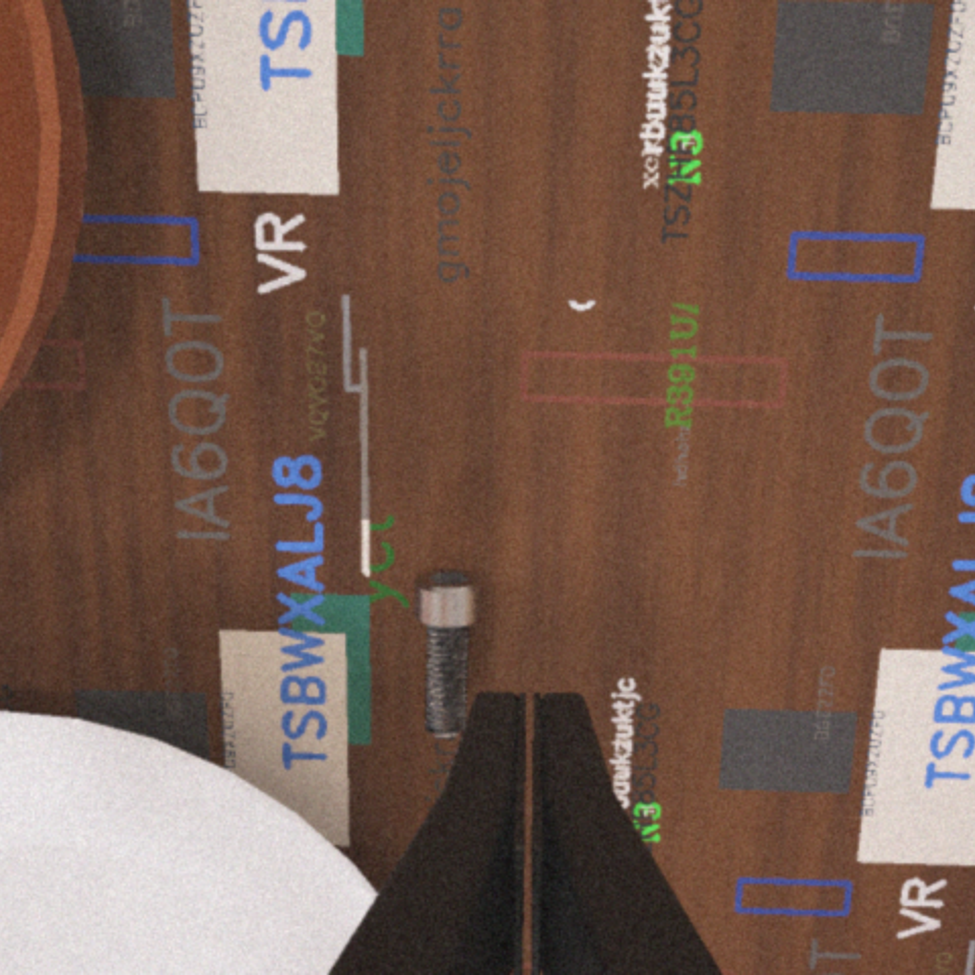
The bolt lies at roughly 22.3 cm from the camera.
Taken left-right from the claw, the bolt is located 1.9 cm left.
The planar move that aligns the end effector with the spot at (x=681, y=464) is 3.4 cm right and 2.0 cm up.
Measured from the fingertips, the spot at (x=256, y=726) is 13.5 cm away.
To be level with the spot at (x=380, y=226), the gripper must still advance 10.5 cm.
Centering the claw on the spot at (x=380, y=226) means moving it 3.2 cm left and 7.2 cm up.
